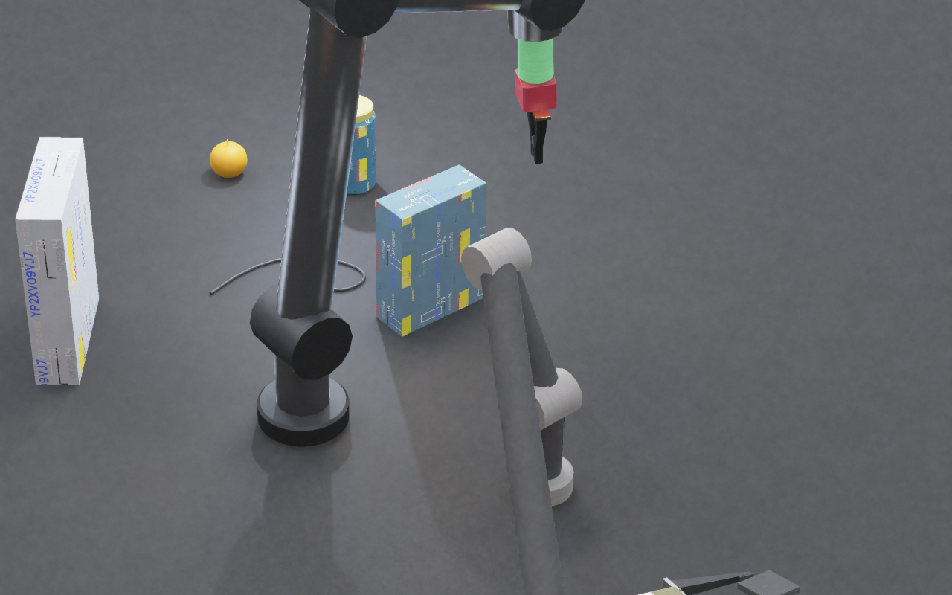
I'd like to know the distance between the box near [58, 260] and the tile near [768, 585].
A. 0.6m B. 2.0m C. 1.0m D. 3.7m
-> C.
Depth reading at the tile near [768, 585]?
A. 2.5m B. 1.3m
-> A.
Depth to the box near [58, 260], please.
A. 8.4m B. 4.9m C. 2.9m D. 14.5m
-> C.
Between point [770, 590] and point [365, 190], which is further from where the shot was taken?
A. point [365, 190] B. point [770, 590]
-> A.
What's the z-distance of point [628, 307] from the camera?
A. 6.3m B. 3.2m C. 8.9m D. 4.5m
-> B.
